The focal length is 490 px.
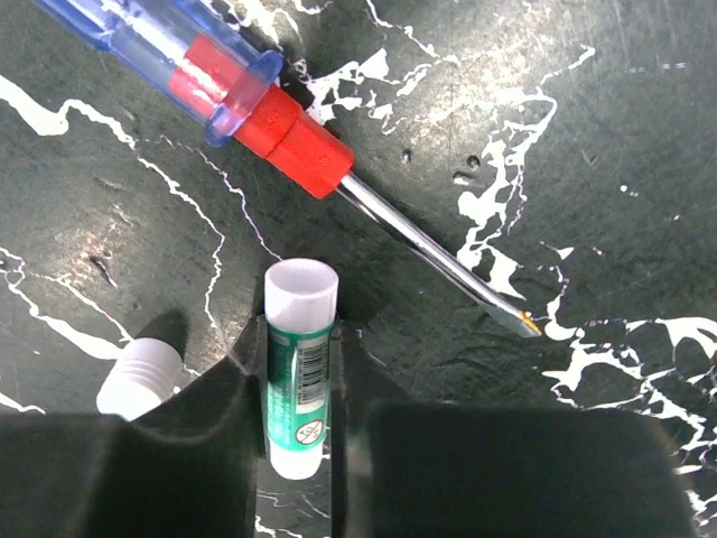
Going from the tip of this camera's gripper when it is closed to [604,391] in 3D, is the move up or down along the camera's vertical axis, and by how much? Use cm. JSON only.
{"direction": "down", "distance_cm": 2.3}

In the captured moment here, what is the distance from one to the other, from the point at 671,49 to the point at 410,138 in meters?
0.063

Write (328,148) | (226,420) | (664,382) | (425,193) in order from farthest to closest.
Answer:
(664,382) > (425,193) > (328,148) > (226,420)

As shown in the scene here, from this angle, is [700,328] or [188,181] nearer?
[188,181]

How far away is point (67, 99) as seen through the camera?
0.371 ft

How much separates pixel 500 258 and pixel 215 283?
3.28 inches

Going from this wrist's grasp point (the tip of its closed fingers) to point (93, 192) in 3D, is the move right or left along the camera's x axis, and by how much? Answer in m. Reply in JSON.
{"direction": "left", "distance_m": 0.054}

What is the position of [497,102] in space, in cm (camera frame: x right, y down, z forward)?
(3.4, -4.0, 12.0)

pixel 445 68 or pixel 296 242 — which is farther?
pixel 296 242

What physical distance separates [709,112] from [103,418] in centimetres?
14.7

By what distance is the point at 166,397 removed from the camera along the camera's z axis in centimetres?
14.0

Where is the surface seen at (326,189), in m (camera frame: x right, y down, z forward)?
(-0.007, -0.018, 0.110)

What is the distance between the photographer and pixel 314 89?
0.116 metres

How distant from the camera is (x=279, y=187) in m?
0.128

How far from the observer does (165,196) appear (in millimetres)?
127

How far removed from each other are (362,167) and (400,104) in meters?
0.018

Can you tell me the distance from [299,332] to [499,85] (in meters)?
0.078

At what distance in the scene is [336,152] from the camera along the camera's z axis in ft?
0.350

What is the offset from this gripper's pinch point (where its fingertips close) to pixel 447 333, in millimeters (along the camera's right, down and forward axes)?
(45, 1, 7)

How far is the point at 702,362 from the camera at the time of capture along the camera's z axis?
168 mm

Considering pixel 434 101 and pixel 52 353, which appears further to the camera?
pixel 52 353

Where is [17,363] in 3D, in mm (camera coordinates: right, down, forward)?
(-113, 31, 152)

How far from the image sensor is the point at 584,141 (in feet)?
0.415

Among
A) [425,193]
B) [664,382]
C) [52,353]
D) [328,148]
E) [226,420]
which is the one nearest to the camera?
[226,420]

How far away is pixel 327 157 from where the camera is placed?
106mm

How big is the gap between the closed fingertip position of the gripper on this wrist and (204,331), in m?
0.032

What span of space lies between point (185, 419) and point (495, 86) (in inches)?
3.94
